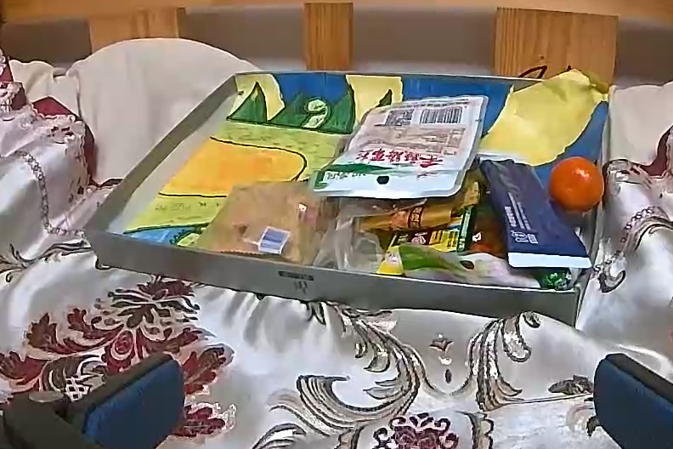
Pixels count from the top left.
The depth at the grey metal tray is 16 in.
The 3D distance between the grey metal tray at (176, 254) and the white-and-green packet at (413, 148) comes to 7 in.
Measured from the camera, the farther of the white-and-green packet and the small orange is the white-and-green packet.
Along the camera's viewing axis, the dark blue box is 15 in out.
